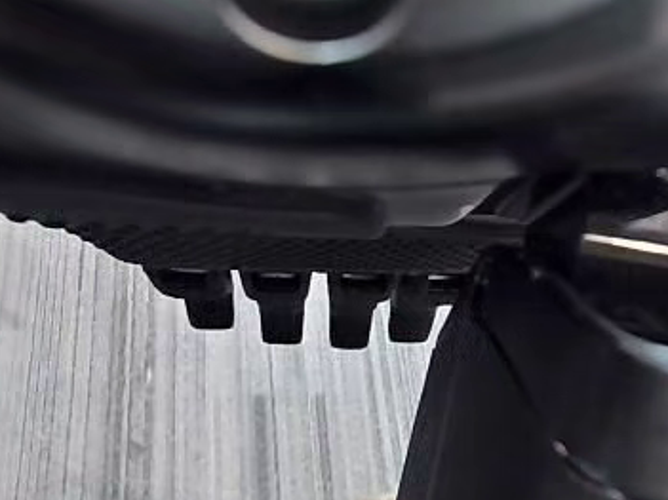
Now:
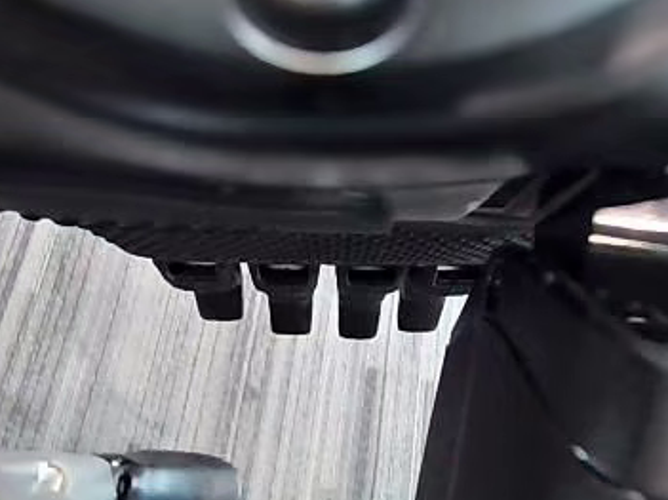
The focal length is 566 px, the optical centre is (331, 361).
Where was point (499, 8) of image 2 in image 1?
moved
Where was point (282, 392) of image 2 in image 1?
[169, 441]
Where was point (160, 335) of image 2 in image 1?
[26, 412]
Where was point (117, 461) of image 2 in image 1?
out of view
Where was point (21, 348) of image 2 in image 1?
out of view
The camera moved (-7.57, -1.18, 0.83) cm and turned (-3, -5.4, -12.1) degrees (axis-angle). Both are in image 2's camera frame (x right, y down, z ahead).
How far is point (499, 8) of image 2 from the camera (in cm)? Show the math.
In image 1: it moved, so can't triangulate
Depth: about 4.7 cm
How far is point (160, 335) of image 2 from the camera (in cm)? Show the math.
In image 1: (26, 412)
Lens distortion: small
Corrected for the turn = (26, 412) rotated by (3, 5.4, 12.1) degrees = (91, 324)
Shift in x = 91 - 160 = -69 px
Pixels from centre = 91 - 331 = -240 px
Depth = (focal length * move right - pixels from centre * move ahead) / shift = (566 * (-7.57) - (-240) * 0.83) / (-69) = (-4284.62 - (-199.2)) / (-69) = -4085.42 / (-69) = 59.2 cm
